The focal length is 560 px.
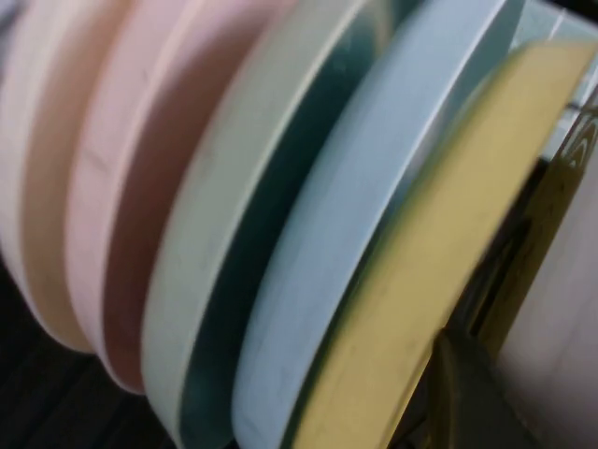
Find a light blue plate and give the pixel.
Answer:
(355, 235)

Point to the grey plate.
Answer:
[561, 310]

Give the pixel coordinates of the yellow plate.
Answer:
[439,263]

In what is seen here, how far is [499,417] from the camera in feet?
0.266

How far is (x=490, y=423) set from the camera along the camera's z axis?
0.080m

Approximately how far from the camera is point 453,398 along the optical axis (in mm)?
87
